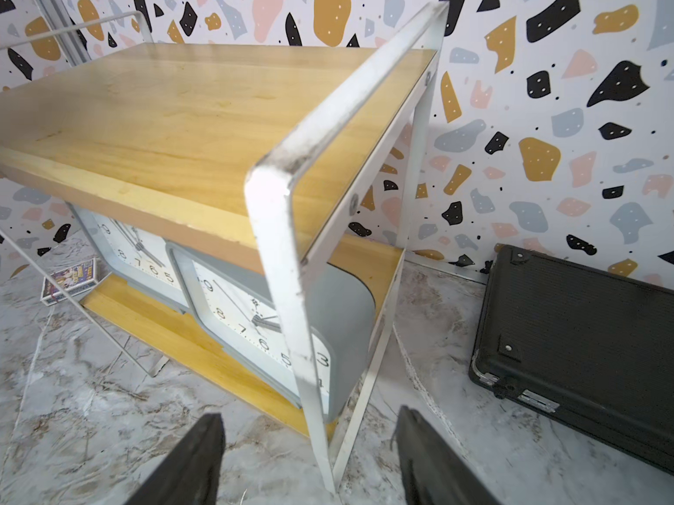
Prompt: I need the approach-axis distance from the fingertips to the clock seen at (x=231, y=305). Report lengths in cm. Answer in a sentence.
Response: The clock seen at (x=231, y=305) lies ahead of the gripper tips, along the gripper axis, by 12 centimeters.

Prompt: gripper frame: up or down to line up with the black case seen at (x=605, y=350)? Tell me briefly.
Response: The gripper should go down.

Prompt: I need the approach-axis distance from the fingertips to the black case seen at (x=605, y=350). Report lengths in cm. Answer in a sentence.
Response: The black case seen at (x=605, y=350) lies ahead of the gripper tips, along the gripper axis, by 19 centimeters.

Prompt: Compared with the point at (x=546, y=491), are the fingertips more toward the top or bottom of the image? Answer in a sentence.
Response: The fingertips are nearer the top of the image than the point at (x=546, y=491).

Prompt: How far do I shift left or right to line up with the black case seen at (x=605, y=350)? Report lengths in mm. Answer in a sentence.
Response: Compared with the fingertips, the black case seen at (x=605, y=350) sits off to the side by 332 millimeters to the right.

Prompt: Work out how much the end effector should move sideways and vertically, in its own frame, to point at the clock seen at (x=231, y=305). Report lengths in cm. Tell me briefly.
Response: Move 6 centimeters to the left and 4 centimeters down.

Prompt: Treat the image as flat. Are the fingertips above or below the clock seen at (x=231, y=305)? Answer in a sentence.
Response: In the image, the fingertips are below the clock seen at (x=231, y=305).

